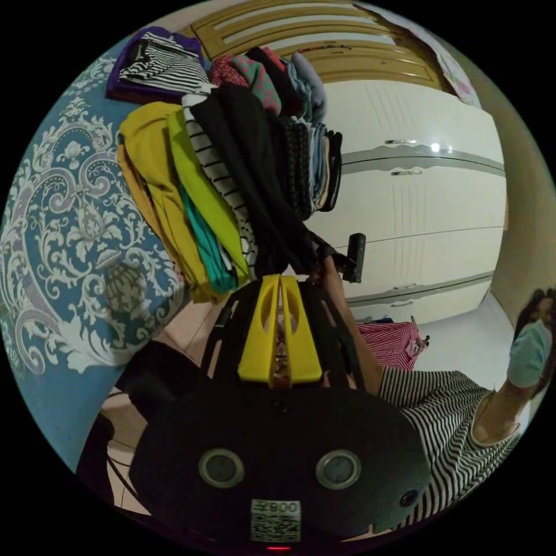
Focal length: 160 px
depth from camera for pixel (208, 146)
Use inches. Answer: 6.4 inches
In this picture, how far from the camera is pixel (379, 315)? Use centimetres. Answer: 151.6 centimetres
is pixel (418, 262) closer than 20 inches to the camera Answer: no
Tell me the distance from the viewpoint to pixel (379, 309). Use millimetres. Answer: 1468 millimetres
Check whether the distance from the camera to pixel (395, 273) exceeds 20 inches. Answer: yes
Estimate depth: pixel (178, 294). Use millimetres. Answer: 279 millimetres
